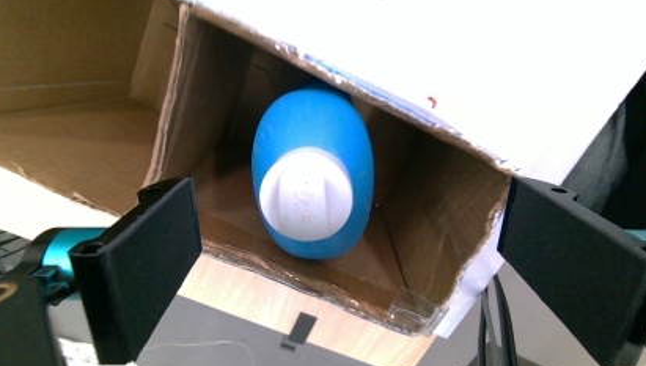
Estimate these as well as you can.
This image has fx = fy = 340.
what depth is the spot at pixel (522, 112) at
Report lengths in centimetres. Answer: Approximately 29.6 centimetres
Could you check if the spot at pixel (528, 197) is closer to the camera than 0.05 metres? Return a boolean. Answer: False
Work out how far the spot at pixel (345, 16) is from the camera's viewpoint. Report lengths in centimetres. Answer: Approximately 27.5 centimetres
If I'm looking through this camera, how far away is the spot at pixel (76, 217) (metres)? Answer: Approximately 0.369 metres
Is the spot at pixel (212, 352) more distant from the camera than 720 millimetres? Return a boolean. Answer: True
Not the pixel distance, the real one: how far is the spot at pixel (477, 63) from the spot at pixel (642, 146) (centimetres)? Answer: Approximately 24.2 centimetres
